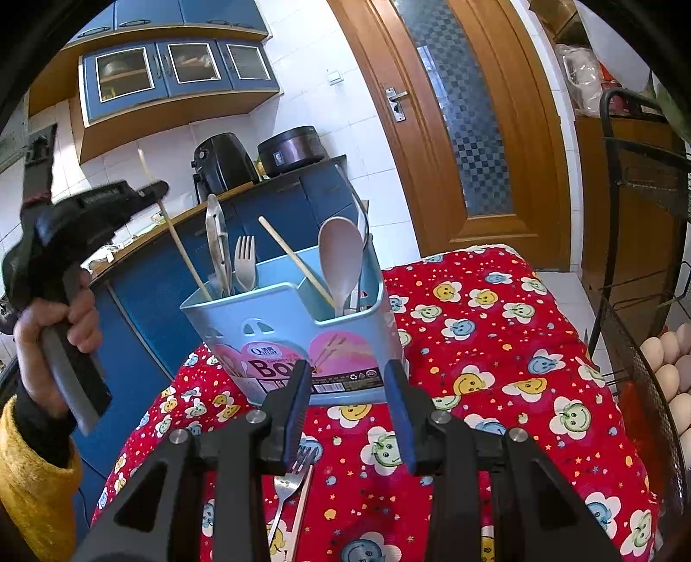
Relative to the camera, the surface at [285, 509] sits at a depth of 15.5 centimetres.
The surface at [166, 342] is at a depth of 58.0 centimetres.
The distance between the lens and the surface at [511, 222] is 108.4 centimetres.
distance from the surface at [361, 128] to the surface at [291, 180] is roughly 52.5 centimetres
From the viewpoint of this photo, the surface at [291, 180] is 98.6 centimetres away.
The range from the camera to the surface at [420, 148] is 108.0 centimetres.
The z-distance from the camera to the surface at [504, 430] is 15.0 centimetres.
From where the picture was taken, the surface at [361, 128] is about 115.6 centimetres away.
